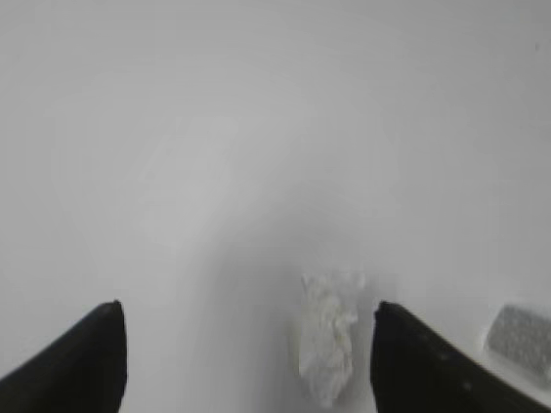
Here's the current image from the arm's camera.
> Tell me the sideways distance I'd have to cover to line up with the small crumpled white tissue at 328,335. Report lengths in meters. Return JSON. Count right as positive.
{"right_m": 0.060}
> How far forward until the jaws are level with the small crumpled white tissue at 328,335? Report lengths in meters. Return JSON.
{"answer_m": 0.192}
